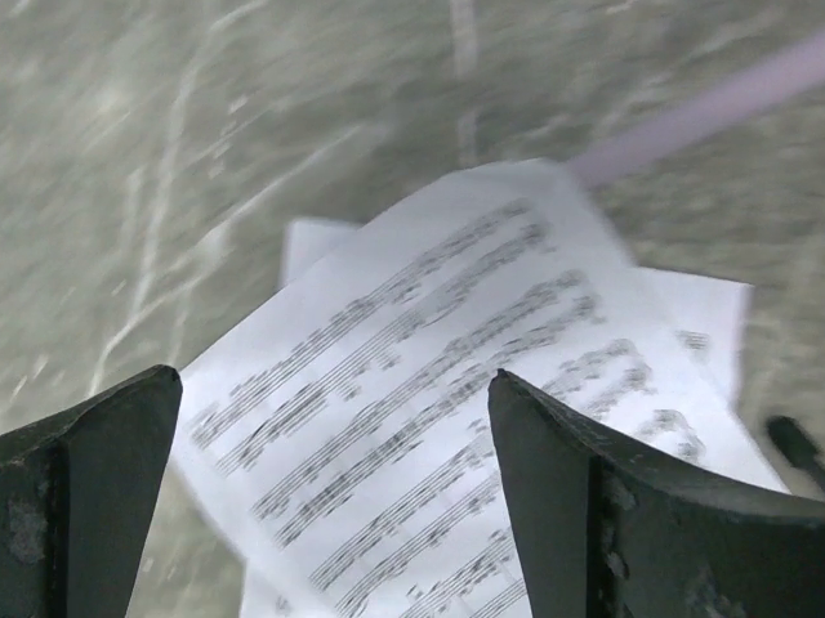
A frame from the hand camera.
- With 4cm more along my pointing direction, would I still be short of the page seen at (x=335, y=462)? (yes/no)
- no
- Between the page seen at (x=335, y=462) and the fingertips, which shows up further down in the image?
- the page seen at (x=335, y=462)
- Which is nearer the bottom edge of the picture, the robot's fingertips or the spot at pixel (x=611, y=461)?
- the spot at pixel (x=611, y=461)
